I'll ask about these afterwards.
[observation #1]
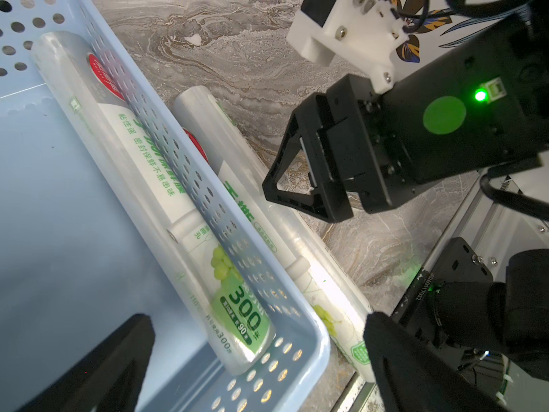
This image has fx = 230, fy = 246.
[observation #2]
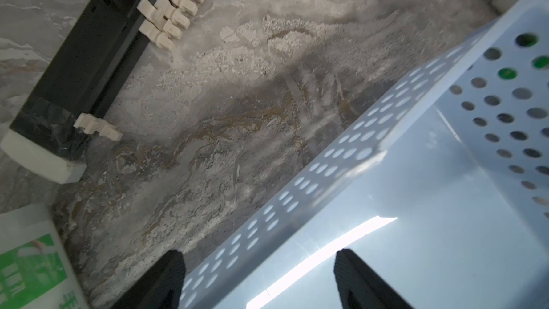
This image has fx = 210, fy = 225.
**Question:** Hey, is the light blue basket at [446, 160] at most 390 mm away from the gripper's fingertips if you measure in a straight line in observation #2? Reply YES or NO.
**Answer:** YES

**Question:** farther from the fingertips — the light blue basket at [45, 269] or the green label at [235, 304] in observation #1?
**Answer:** the light blue basket

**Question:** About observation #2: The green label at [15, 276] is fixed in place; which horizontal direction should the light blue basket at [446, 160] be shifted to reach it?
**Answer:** left

